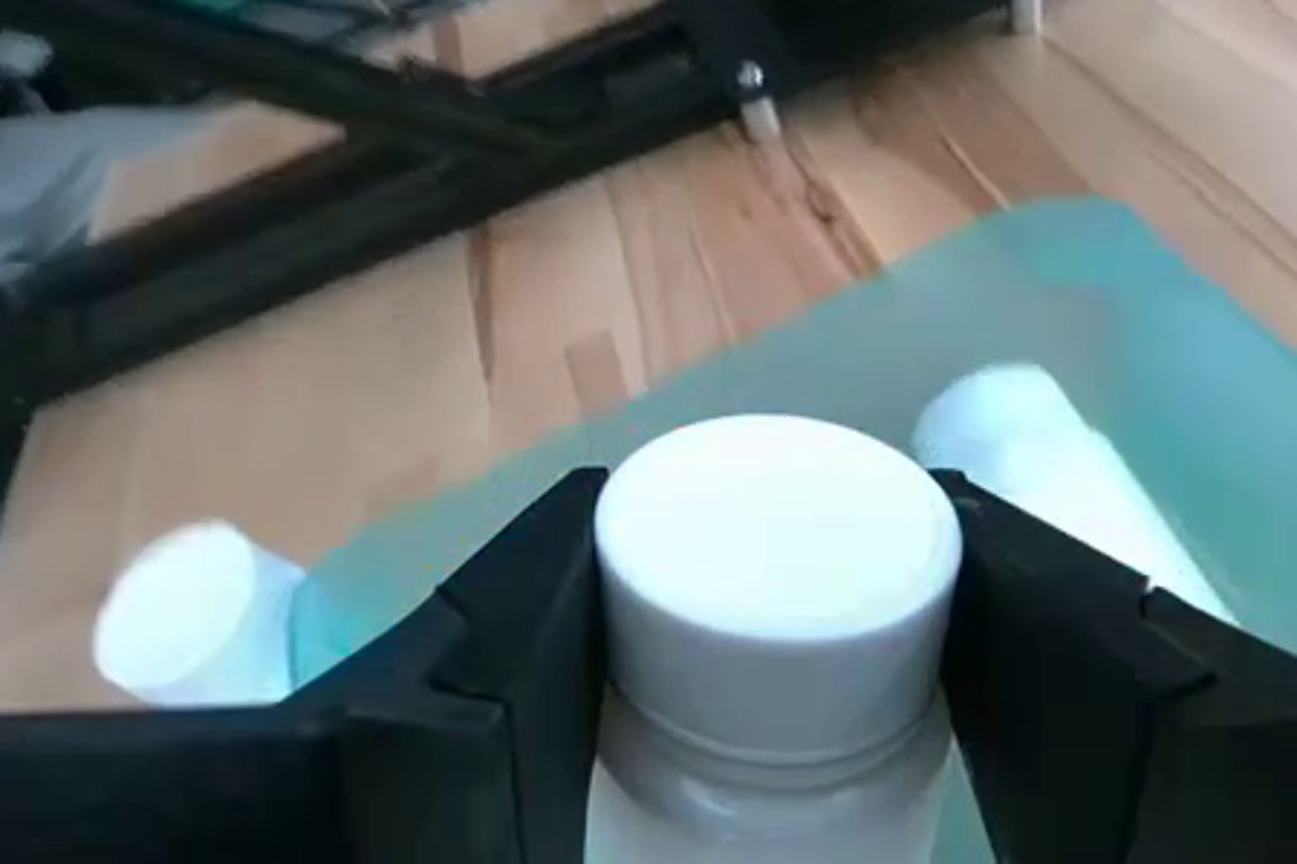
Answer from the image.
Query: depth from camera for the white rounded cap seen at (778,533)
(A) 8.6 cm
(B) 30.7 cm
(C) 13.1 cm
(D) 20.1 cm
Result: A
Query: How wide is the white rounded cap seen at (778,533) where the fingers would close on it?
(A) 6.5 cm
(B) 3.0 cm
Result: B
